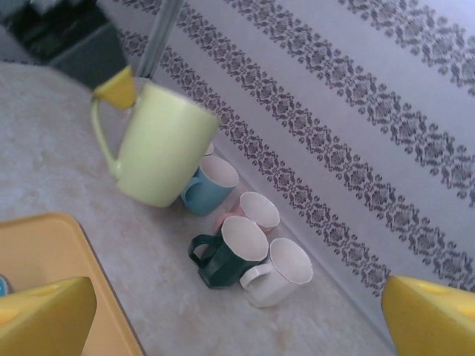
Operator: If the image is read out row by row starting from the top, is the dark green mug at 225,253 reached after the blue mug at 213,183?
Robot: Yes
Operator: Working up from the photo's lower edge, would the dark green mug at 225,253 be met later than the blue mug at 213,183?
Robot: No
